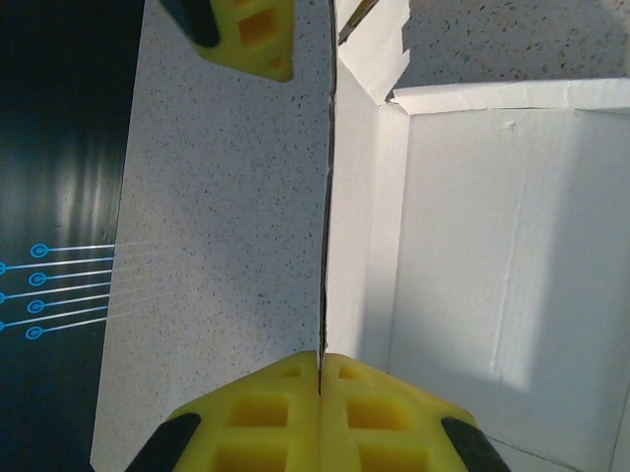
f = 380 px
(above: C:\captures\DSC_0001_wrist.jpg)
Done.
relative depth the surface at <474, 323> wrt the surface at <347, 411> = 16.0 centimeters
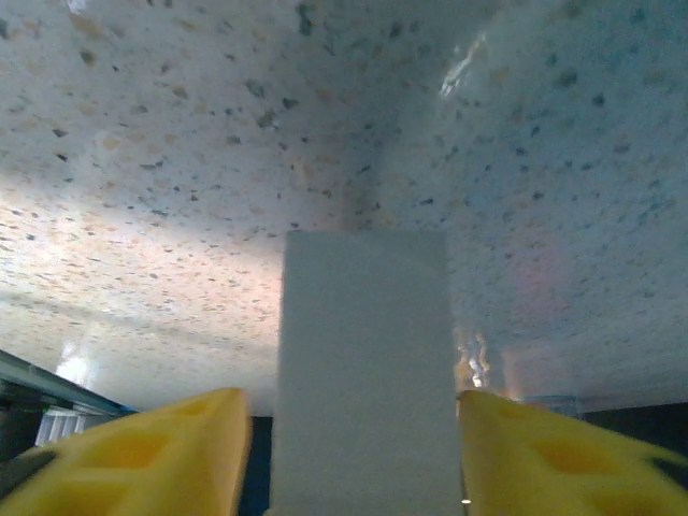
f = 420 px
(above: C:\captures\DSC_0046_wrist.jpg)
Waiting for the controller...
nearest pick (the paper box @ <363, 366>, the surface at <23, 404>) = The paper box @ <363, 366>
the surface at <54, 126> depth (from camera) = 7.9 centimeters
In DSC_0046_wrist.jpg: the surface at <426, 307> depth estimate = 8.6 centimeters
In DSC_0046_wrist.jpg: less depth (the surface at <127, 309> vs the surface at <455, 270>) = The surface at <455, 270>
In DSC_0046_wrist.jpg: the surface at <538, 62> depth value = 6.6 centimeters
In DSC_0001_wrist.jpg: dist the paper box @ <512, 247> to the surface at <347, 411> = 17.8 centimeters
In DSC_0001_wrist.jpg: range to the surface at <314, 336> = 31.0 centimeters
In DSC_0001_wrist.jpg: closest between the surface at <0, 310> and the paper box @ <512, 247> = The paper box @ <512, 247>
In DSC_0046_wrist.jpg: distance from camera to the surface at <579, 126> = 7.9 centimeters
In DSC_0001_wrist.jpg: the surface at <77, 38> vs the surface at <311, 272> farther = The surface at <77, 38>
